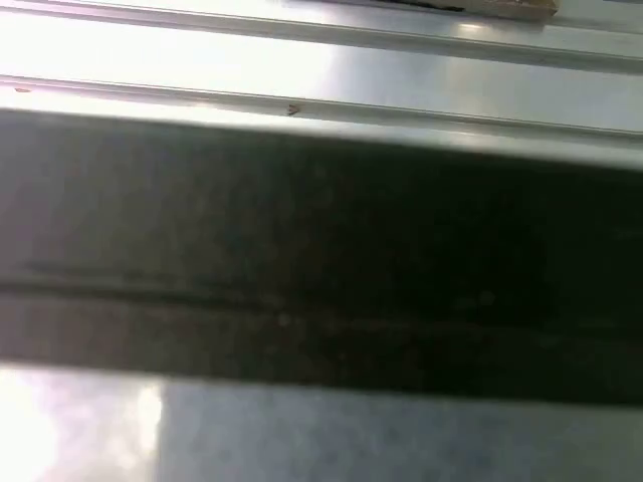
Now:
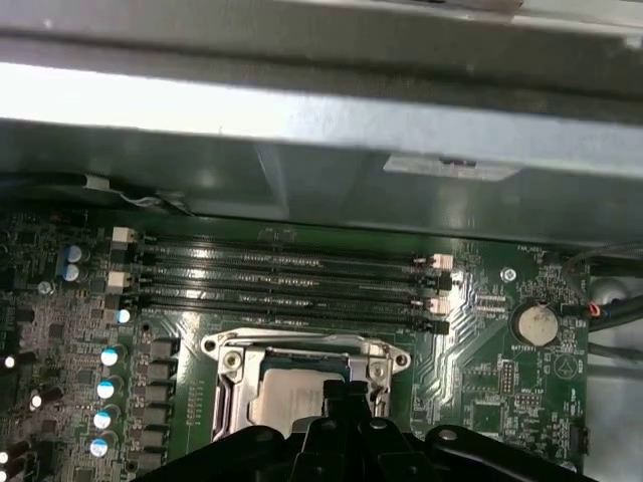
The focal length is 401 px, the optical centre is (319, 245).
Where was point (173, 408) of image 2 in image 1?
out of view
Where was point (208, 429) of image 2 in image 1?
out of view
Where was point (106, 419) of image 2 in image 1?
out of view
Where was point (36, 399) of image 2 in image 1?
out of view
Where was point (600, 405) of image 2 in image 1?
out of view
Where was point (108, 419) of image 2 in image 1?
out of view
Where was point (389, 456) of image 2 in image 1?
on the gripper
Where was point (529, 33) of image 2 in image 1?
moved
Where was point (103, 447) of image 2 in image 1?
out of view
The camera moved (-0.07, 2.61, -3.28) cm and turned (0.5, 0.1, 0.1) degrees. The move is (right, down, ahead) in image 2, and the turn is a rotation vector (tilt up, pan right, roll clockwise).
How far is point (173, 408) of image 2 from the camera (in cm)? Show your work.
Match in image 1: out of view, so can't triangulate
Depth ≈ 19.1 cm
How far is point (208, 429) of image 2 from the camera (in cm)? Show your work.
Match in image 1: out of view, so can't triangulate
Depth ≈ 19.1 cm
